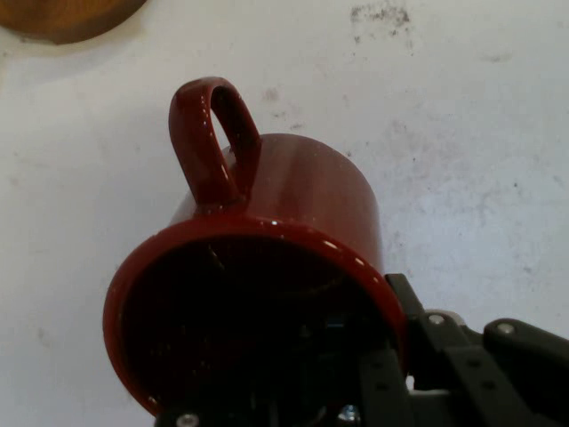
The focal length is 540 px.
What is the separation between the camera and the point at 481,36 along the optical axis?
1.029ft

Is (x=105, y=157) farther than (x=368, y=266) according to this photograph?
Yes

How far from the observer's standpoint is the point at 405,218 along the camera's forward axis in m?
0.293

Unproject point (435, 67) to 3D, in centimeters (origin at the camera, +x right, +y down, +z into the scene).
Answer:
(8.7, -8.5, 31.3)

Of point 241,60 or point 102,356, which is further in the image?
point 241,60

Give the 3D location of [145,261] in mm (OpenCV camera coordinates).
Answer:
(-36, 13, 141)

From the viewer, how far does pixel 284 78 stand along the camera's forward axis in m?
0.327

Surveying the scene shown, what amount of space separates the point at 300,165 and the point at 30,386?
225 millimetres

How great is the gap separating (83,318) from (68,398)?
4.3cm

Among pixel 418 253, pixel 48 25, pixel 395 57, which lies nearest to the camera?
pixel 418 253

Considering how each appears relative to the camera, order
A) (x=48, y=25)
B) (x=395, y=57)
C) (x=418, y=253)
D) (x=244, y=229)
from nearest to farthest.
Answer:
(x=244, y=229)
(x=418, y=253)
(x=395, y=57)
(x=48, y=25)

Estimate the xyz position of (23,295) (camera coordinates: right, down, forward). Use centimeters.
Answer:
(-15.2, 4.8, 31.7)

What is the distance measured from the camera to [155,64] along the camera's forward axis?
343mm

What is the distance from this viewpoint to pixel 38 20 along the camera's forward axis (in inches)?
13.90

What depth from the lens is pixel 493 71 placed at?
0.307m

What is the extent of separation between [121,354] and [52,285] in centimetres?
17.9

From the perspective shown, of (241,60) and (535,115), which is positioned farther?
(241,60)

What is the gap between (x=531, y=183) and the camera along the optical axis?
11.34 inches

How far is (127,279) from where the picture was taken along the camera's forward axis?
14.4cm

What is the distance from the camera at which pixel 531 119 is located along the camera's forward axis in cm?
29.7

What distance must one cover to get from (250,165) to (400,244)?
0.144m

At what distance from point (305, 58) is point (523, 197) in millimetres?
148

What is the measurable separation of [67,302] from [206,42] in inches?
7.04
